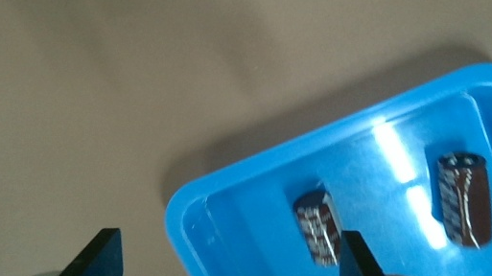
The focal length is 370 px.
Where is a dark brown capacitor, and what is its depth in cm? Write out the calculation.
Location: (463, 174)
Edges: (459, 153), (471, 246)
Size in the image = sqrt((471 - 459)^2 + (246 - 153)^2) = 94 px
Actual size ≈ 6.6 cm
Depth = focal length * actual size / size in the image = 370 * 6.6 / 94 = 26.0 cm
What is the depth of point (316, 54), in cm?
26.2
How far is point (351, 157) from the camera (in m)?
0.28
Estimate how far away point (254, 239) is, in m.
0.30
